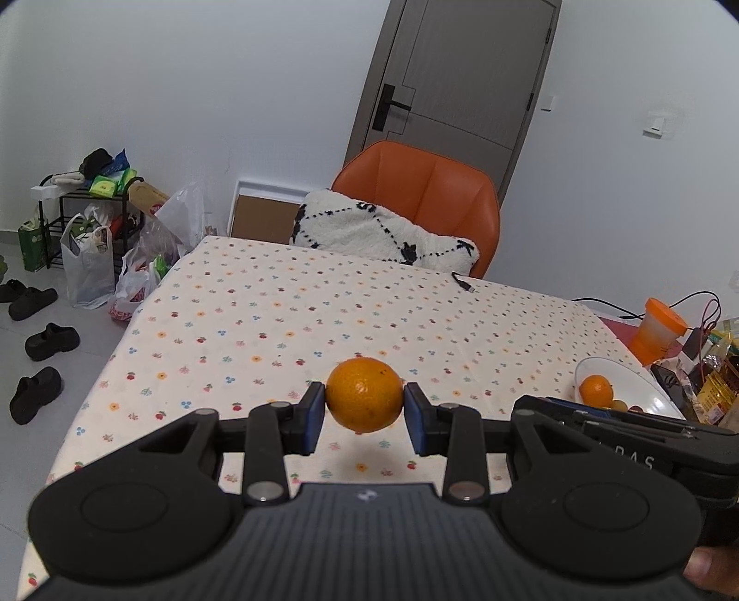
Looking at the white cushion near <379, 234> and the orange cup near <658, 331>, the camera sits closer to the orange cup.
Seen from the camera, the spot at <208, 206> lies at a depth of 139.0 cm.
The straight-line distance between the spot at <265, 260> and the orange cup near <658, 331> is 65.2 cm.
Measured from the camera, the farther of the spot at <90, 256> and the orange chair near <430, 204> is the spot at <90, 256>.
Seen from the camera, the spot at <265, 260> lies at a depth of 42.3 cm.
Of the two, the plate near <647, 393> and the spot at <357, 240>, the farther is the spot at <357, 240>.
